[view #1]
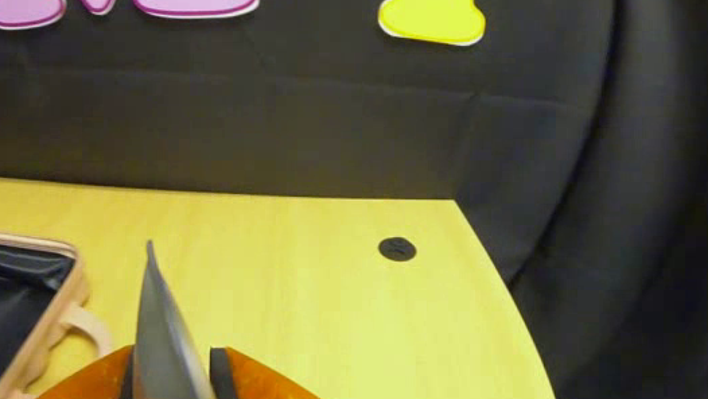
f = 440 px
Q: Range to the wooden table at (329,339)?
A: 45.7 cm
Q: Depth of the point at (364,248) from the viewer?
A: 61.6 cm
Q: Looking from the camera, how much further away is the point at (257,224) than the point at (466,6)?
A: 8.6 cm
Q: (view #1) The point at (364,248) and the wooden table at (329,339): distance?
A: 18.8 cm
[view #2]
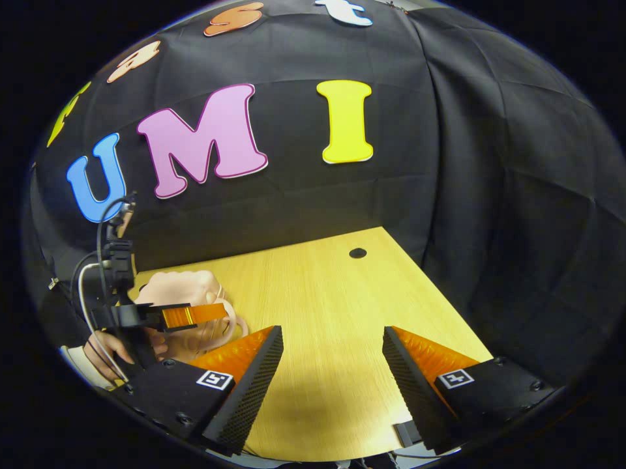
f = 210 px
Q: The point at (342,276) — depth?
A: 56.5 cm
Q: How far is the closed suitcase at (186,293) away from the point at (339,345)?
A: 35.6 cm
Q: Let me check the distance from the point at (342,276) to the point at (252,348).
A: 47.5 cm
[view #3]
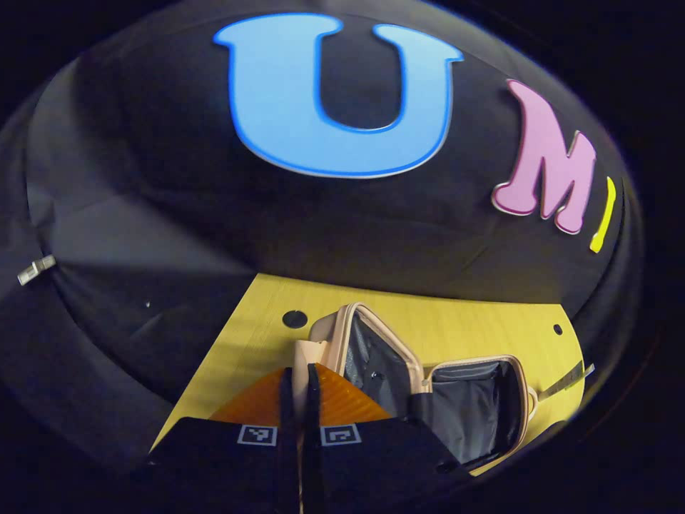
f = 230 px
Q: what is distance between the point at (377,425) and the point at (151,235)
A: 51.8 cm
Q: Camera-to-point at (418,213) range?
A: 35.4 cm
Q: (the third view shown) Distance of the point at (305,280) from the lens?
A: 58.4 cm
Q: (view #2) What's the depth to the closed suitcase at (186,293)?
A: 39.1 cm
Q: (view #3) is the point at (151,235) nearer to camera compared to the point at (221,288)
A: yes
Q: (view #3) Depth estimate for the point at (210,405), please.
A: 25.8 cm
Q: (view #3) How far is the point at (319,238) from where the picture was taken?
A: 41.8 cm
